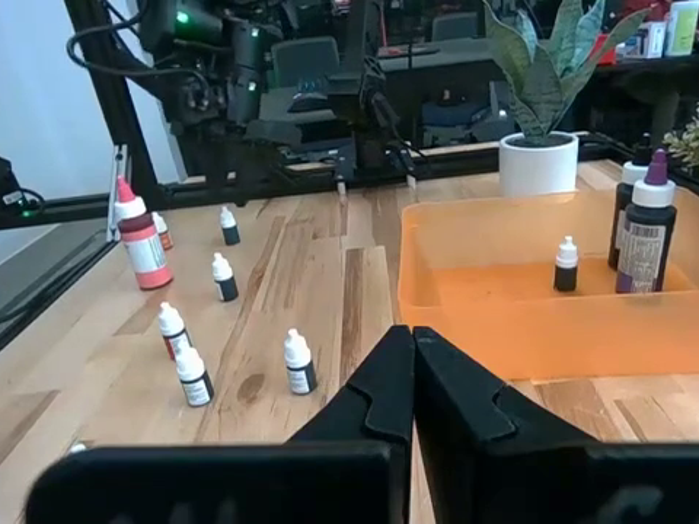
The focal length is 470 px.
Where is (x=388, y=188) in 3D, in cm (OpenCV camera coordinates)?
(5.8, -11.0, 71.7)

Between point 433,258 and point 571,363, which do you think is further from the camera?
point 433,258

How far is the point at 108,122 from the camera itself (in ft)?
2.192

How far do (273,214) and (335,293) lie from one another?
25.7 cm

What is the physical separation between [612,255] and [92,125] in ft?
10.200

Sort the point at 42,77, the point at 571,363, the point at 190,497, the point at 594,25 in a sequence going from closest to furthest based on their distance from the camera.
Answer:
the point at 190,497
the point at 571,363
the point at 594,25
the point at 42,77

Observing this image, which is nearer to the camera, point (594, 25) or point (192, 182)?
point (594, 25)

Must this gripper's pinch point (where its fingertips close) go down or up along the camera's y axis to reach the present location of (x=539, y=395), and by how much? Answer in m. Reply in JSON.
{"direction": "down", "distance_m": 0.067}

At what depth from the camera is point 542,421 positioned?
62mm

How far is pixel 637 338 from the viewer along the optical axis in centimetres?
28.3

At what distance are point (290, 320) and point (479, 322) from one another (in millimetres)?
191

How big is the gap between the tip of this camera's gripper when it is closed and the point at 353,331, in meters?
0.295

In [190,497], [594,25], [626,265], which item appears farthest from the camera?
[594,25]

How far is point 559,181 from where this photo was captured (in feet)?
1.898

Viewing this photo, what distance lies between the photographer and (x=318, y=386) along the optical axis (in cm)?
34.3

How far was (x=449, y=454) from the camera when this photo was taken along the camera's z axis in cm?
7.3

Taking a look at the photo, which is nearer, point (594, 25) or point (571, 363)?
point (571, 363)

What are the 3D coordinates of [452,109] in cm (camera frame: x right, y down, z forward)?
(59.9, -88.5, 275.6)

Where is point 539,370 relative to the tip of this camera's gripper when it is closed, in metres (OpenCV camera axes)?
(0.110, 0.052, 0.199)

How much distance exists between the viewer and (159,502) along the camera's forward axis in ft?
0.122

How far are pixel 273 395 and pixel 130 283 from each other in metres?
0.279

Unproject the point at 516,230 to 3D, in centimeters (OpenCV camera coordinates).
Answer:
(15.7, -3.0, 44.4)

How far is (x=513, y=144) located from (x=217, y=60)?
374 mm

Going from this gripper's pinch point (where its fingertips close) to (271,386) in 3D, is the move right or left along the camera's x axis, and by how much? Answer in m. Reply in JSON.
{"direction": "left", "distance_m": 0.071}

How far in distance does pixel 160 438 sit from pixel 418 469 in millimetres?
170

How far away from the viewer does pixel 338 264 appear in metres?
0.514

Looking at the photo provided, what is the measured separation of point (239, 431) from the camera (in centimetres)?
31.3
